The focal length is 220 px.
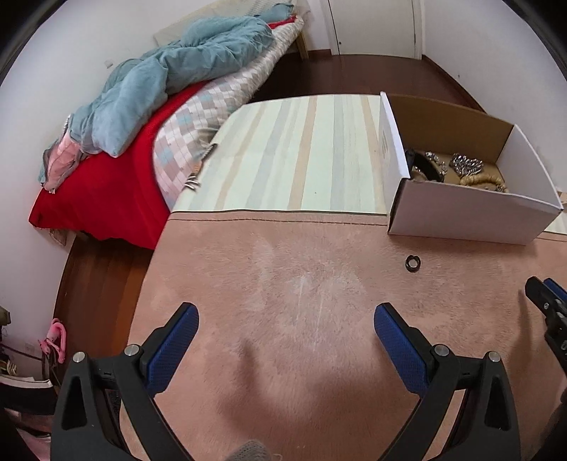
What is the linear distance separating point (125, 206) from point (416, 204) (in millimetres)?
543

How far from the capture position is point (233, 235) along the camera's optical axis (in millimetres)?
211

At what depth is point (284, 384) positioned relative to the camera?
13.8 cm

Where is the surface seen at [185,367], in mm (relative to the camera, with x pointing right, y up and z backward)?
(-90, -115, -158)

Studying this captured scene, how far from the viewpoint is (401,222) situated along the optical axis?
0.499 feet

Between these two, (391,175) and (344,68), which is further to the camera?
(344,68)

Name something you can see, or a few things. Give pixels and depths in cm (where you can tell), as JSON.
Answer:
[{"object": "pink cloth", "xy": [284, 284], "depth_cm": 17.6}, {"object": "blue quilt", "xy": [170, 82], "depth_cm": 32.8}, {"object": "white cardboard box", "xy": [461, 216], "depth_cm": 12.3}, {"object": "striped cover", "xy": [301, 153], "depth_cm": 24.2}, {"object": "small dark ring", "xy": [412, 263]}]

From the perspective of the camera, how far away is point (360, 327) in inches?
5.73

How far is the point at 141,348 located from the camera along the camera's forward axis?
6.5cm

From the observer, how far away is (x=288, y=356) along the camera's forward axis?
0.485ft

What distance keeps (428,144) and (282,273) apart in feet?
0.708

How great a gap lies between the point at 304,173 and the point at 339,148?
0.181 feet

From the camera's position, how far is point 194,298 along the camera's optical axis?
0.188m

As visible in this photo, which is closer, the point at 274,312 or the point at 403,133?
the point at 274,312

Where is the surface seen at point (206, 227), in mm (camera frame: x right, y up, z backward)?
(-85, 15, -224)

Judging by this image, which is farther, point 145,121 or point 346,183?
point 145,121

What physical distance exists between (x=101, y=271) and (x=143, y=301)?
1126 mm

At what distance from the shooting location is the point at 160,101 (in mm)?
315
